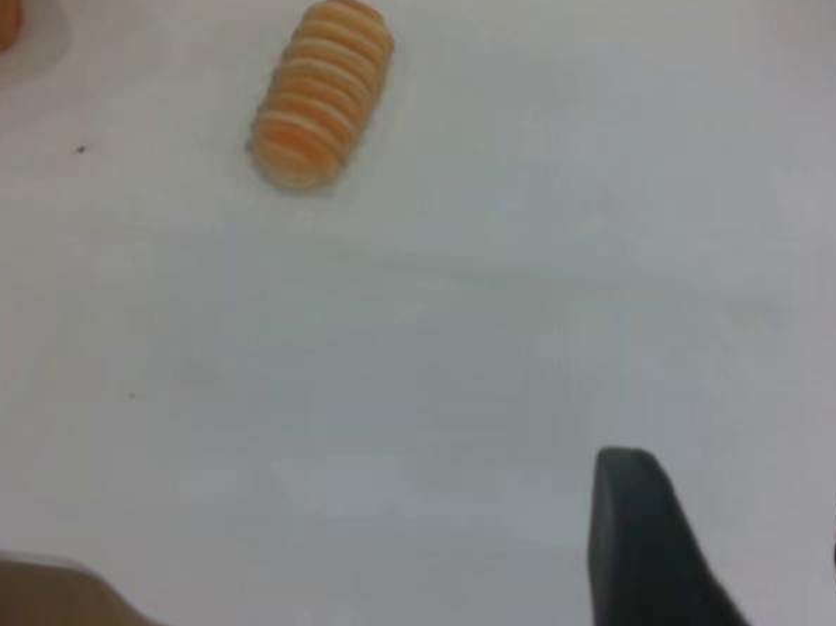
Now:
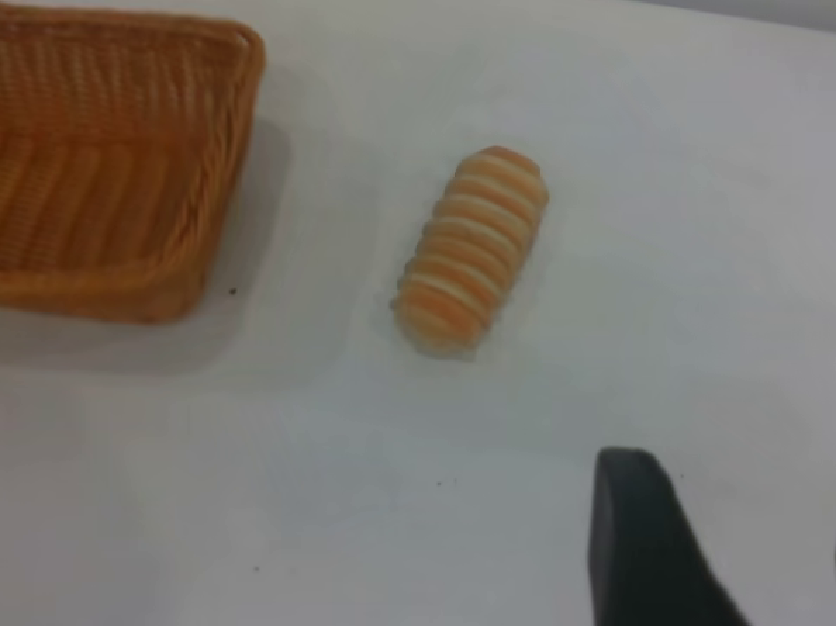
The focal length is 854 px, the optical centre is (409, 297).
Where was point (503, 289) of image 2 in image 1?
[357, 128]
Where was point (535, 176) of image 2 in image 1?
[380, 25]
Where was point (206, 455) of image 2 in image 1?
[68, 300]
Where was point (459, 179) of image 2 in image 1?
[306, 25]
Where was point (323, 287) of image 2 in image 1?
[177, 140]
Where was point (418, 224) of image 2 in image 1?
[270, 79]
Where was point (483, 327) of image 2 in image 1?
[340, 161]
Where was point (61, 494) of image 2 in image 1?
out of view
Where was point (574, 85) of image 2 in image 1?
out of view
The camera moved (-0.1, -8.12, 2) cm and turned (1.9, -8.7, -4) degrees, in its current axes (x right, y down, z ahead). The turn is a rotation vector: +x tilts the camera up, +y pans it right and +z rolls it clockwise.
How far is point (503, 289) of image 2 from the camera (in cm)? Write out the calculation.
In image 1: (357, 128)
Lens distortion: small
With the camera's turn undone = (357, 128) rotated by (-1.9, 8.7, 4) degrees = (498, 158)
Parallax in y = 158 − 289 = -131 px
Pixels from centre = 158 − 297 = -139 px
Depth = (focal length × move down − pixels from centre × move ahead) ÷ parallax = (854 × (-8.12) − (-139) × 2) ÷ (-131) = (-6934.48 − (-278)) ÷ (-131) = -6656.48 ÷ (-131) = 50.8 cm
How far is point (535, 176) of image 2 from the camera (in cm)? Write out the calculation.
In image 1: (380, 25)
Lens distortion: small
With the camera's turn undone = (380, 25) rotated by (-1.9, 8.7, 4) degrees = (528, 57)
Parallax in y = 57 − 176 = -119 px
Pixels from centre = 57 − 297 = -240 px
Depth = (focal length × move down − pixels from centre × move ahead) ÷ parallax = (854 × (-8.12) − (-240) × 2) ÷ (-119) = (-6934.48 − (-480)) ÷ (-119) = -6454.48 ÷ (-119) = 54.2 cm
